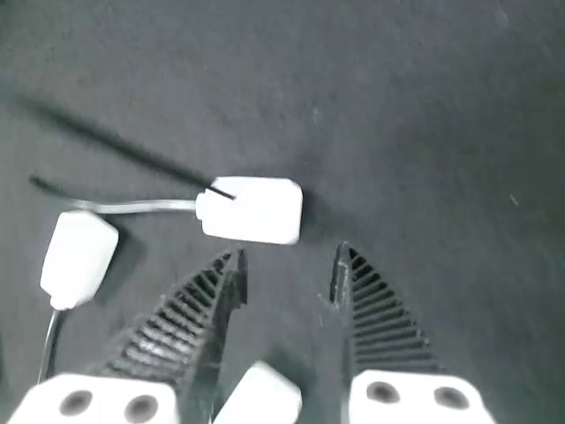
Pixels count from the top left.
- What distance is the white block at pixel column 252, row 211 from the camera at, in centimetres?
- 19.7 cm
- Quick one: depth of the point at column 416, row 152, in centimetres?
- 19.5 cm
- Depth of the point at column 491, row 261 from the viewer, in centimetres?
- 18.3 cm
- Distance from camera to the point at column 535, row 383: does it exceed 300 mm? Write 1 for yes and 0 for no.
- 0
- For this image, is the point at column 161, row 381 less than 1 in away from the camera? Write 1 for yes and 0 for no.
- 0
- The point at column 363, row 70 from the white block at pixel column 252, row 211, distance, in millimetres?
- 92 mm
